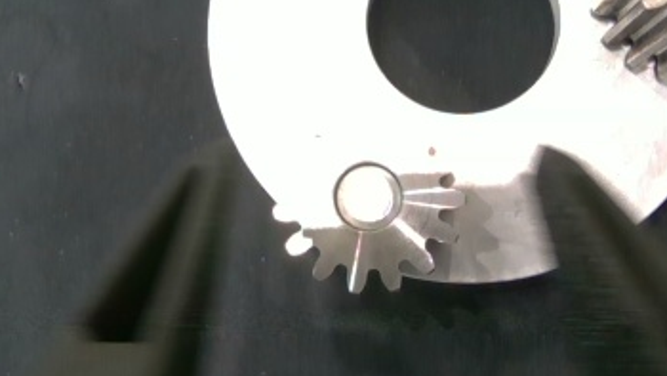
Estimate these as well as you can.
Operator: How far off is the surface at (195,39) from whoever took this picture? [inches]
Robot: 7.0 inches, roughly.
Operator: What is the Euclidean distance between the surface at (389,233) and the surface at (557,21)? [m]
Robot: ~0.083 metres
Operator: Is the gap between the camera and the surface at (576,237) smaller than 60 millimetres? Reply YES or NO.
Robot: NO
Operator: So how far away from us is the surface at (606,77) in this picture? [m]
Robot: I'd say 0.166 metres.
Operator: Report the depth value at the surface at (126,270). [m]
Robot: It's about 0.089 metres away.
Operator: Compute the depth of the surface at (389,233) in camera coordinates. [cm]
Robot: Somewhere near 13.5 centimetres.
